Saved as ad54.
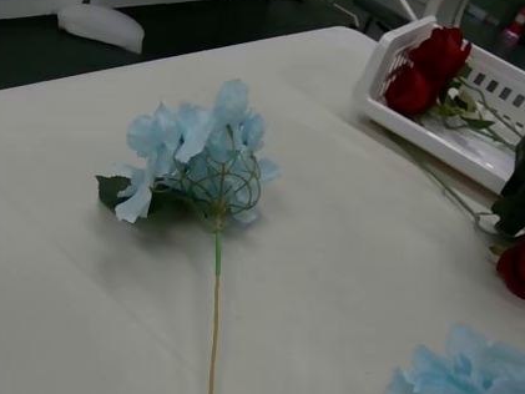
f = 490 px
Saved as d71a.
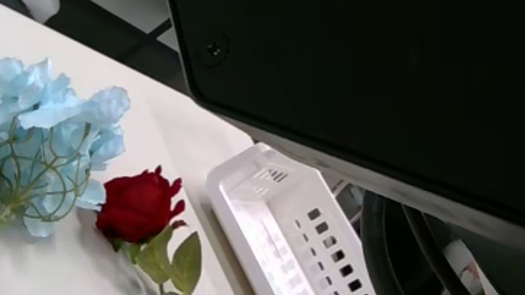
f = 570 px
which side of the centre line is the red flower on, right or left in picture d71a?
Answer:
Left
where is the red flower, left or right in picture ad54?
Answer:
Right
